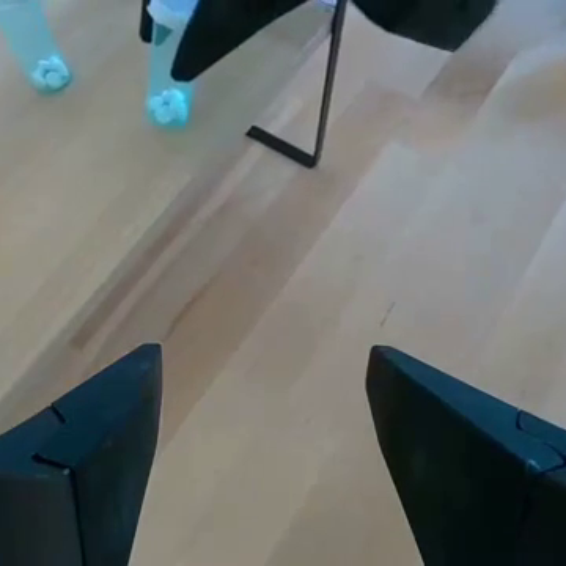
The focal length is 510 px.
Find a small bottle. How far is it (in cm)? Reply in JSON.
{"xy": [54, 69], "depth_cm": 27.8}
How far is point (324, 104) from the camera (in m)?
0.360
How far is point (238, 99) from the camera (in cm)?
27.1
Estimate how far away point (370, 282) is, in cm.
38.2
